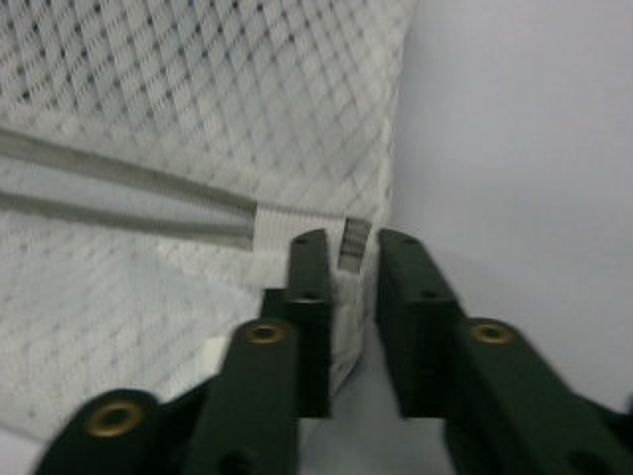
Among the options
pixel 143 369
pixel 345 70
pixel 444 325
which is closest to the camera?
pixel 444 325

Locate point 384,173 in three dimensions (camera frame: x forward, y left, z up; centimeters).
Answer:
(12.4, -2.0, 1.8)

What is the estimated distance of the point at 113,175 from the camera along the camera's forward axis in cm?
13.5

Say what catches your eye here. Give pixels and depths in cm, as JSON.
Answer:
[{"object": "grey zipper", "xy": [95, 187], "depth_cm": 13.8}]

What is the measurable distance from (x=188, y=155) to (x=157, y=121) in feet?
0.05

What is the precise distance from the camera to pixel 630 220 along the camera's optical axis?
4.88 inches

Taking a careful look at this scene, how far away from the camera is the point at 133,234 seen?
0.14 metres

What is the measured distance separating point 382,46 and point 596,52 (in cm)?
9.5

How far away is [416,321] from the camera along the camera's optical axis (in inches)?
3.00

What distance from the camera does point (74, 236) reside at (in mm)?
139

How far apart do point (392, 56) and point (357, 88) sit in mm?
15

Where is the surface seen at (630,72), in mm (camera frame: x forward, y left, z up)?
(158, -116, 61)

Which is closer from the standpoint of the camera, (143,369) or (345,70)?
(143,369)

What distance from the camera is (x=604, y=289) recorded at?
4.84 inches

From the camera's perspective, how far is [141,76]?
13.8cm

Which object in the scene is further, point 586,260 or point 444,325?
point 586,260

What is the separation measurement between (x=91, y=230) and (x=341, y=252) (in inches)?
3.30

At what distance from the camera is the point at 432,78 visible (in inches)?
6.25
